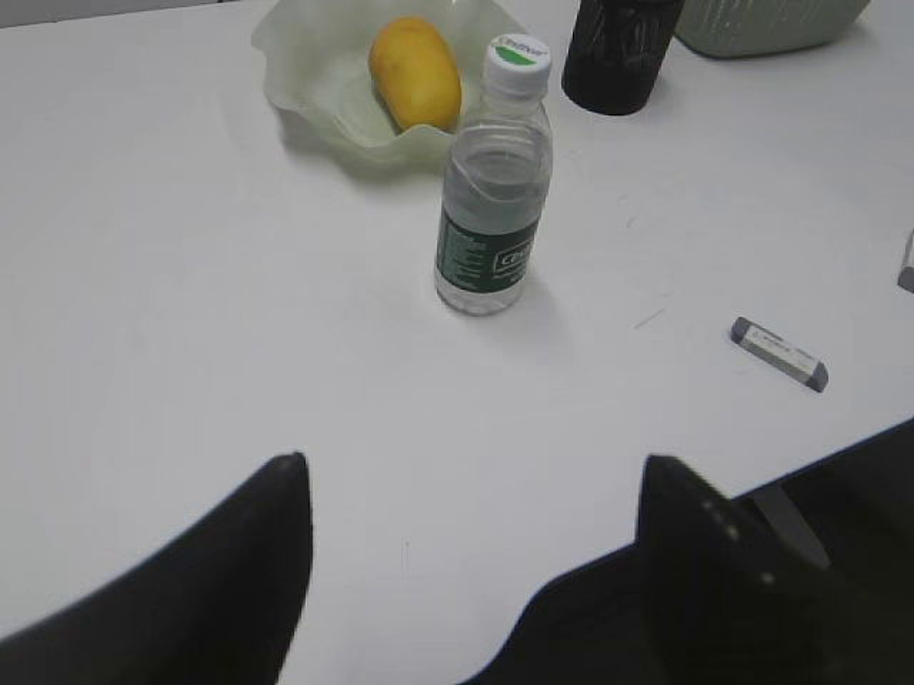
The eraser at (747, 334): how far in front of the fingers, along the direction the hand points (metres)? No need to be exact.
around 0.31 metres
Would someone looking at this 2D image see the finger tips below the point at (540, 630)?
no
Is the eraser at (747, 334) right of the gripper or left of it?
right
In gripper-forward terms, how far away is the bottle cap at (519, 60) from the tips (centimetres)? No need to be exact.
around 24 centimetres
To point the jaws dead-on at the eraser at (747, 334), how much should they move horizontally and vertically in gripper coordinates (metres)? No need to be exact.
right: 0.18 metres / down: 0.09 metres
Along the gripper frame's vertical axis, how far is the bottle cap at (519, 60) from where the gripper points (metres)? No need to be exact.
up: 0.07 metres
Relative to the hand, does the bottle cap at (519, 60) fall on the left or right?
right
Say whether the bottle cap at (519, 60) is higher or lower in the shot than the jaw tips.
higher
